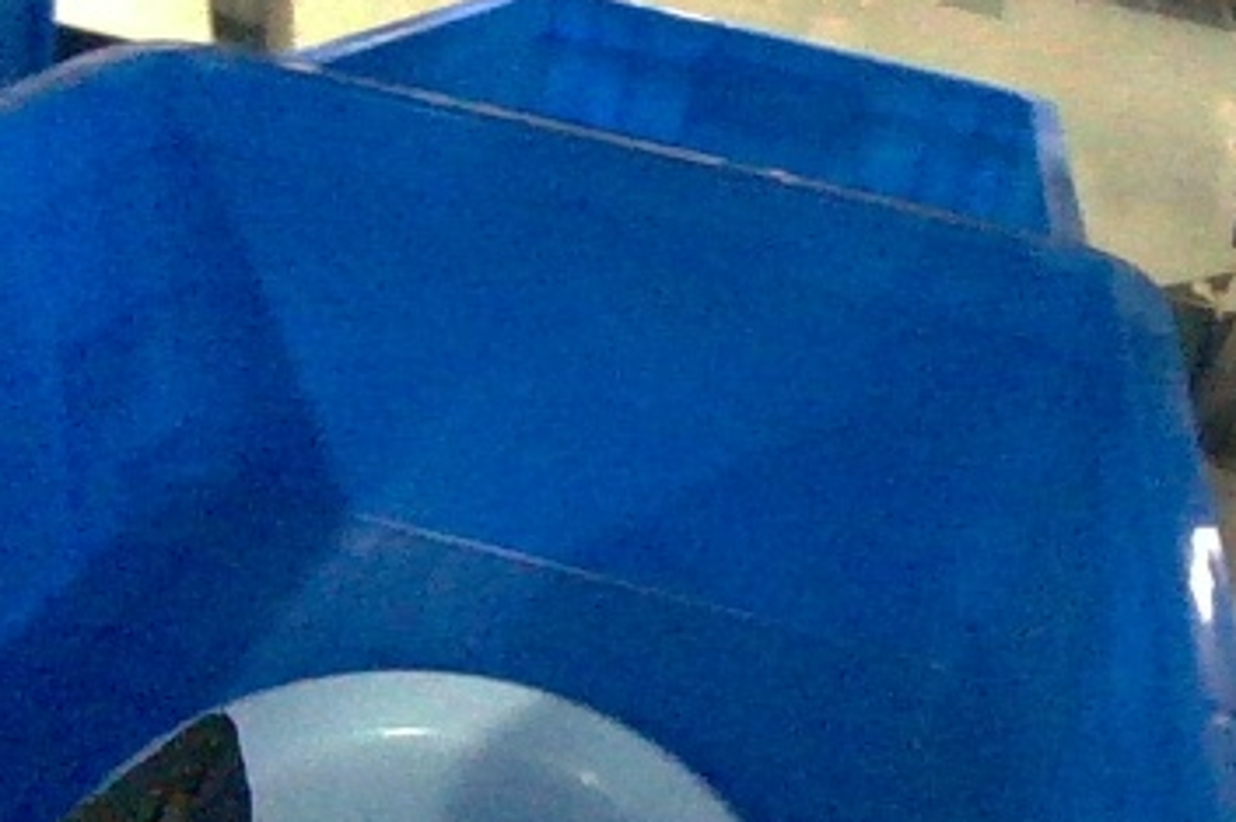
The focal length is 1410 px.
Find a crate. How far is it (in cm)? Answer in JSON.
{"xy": [537, 50], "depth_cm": 86.5}
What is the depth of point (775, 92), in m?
0.89
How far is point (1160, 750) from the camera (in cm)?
25.8
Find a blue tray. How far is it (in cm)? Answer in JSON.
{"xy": [148, 393], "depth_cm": 46.6}
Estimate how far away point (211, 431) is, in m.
0.50
